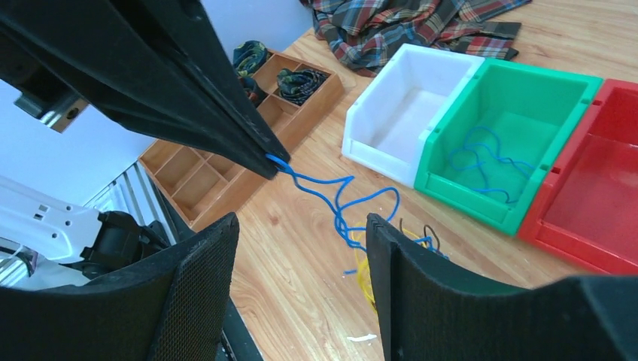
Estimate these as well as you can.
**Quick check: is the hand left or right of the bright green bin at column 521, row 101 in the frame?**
Left

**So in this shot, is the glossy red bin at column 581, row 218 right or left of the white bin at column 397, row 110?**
Right

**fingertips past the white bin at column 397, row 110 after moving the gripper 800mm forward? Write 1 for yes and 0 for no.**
1

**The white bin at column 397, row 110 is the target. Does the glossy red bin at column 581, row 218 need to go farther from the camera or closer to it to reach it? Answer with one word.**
Farther

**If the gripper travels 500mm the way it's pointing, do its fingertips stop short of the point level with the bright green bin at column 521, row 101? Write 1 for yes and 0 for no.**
0

